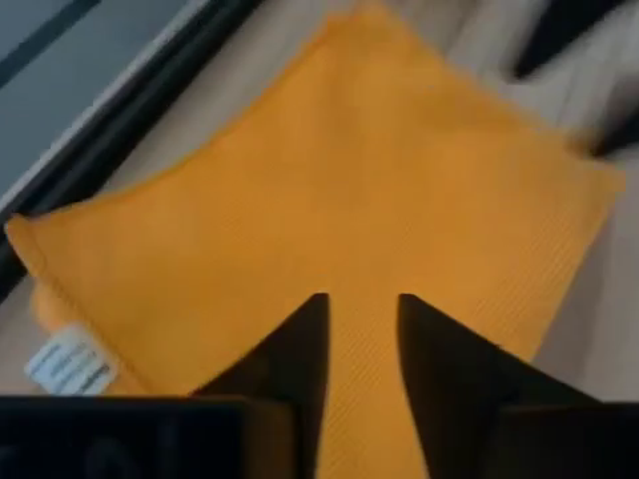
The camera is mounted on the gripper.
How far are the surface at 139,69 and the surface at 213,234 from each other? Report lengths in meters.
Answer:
about 0.122 m
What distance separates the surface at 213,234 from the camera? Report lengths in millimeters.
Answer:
about 198 mm
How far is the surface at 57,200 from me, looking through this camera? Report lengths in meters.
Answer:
about 0.214 m
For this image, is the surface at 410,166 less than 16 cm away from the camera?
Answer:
no
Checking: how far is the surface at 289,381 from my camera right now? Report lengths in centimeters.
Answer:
about 6.3 cm
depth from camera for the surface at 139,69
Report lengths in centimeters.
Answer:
about 25.0 cm
